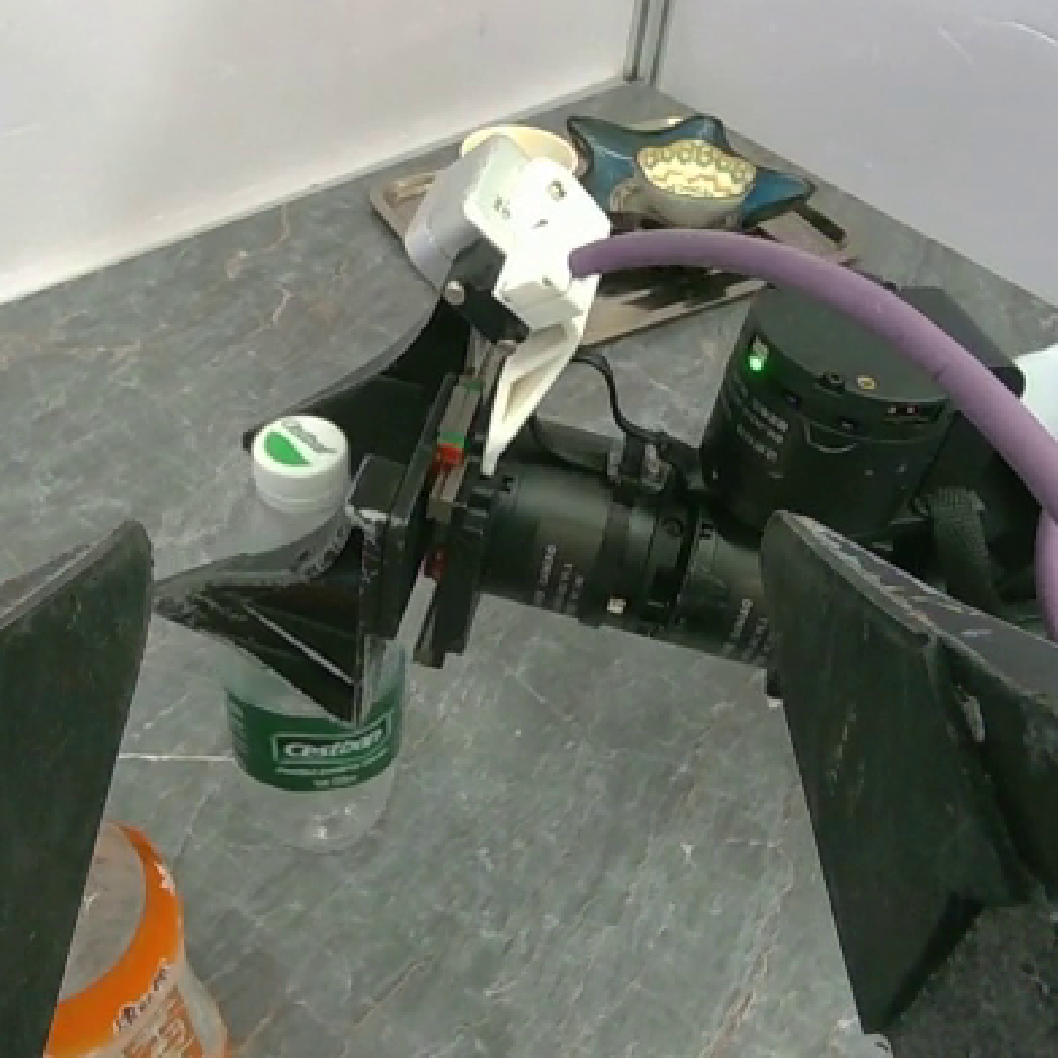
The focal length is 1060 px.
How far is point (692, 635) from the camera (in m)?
0.307
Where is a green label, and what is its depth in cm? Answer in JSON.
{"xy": [300, 754], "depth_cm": 39.0}
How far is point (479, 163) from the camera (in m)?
0.257
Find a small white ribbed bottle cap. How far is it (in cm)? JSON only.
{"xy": [300, 457], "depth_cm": 34.2}
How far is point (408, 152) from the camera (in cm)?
96.0
